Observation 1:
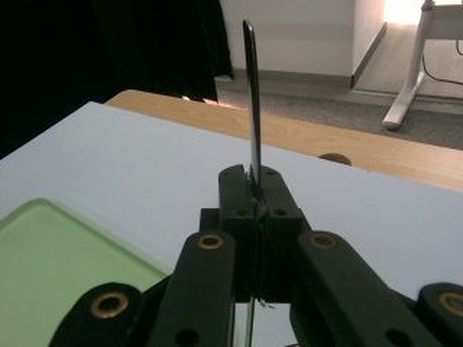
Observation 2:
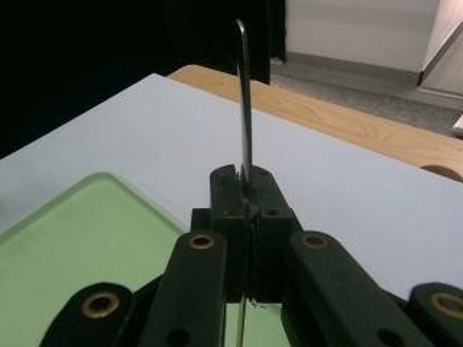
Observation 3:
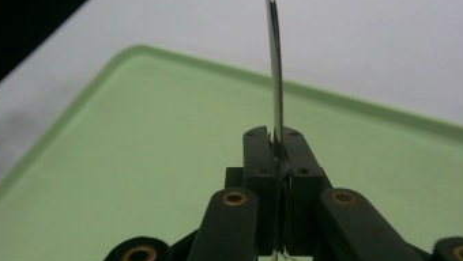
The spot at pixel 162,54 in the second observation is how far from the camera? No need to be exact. roughly 1.3 m
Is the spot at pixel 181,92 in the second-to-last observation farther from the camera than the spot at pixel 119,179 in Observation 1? yep
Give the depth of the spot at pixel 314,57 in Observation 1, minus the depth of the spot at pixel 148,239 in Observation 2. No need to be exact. 1.4 m
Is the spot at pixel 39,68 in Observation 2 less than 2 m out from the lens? yep
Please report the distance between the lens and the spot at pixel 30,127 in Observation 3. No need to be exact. roughly 0.3 m
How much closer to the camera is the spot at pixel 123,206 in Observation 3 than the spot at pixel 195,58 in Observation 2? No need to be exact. 1.2 m
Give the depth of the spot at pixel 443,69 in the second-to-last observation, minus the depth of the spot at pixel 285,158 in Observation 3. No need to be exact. 1.6 m
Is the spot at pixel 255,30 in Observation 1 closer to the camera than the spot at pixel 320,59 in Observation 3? nope
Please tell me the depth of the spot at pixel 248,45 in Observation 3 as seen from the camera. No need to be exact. roughly 0.3 m
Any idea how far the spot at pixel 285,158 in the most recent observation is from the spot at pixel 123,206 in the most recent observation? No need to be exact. roughly 0.2 m
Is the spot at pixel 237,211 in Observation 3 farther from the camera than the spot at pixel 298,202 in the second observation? nope
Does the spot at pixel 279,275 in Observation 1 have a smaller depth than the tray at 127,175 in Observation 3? yep
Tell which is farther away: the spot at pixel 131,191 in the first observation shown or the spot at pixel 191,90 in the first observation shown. the spot at pixel 191,90 in the first observation shown
